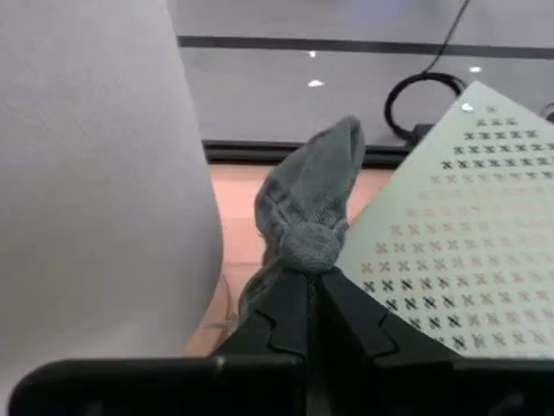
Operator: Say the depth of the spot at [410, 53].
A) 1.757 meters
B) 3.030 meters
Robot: A) 1.757 meters
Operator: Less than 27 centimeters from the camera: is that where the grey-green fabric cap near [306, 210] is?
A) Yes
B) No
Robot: A) Yes
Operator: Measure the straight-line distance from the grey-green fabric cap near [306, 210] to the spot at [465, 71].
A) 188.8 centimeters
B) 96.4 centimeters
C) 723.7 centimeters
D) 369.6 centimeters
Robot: A) 188.8 centimeters
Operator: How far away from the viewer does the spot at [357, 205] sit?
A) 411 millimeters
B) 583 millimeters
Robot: A) 411 millimeters
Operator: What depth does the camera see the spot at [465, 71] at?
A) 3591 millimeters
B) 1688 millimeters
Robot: B) 1688 millimeters
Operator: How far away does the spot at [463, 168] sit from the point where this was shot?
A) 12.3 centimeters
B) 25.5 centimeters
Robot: B) 25.5 centimeters
